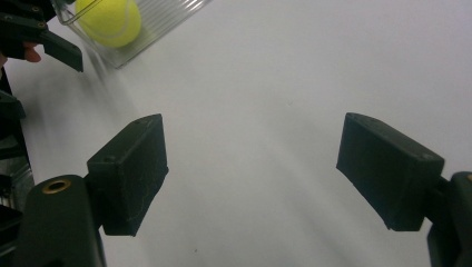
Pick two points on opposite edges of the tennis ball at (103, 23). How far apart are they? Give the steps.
Actual size ≈ 6.5 cm
Endpoints: (79, 23), (140, 23)
Size in pixels = 140 − 79 = 61 px
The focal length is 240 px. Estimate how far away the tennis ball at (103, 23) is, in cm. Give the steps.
Distance from the camera = focal length × actual size ÷ size in pixels = 240 × 6.5 ÷ 61 = 25.6 cm
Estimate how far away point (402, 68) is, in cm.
19.2
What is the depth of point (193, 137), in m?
0.22
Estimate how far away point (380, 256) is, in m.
0.14
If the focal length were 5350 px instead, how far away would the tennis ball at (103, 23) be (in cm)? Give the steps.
Distance from the camera = focal length × actual size ÷ size in pixels = 5350 × 6.5 ÷ 61 = 570.1 cm
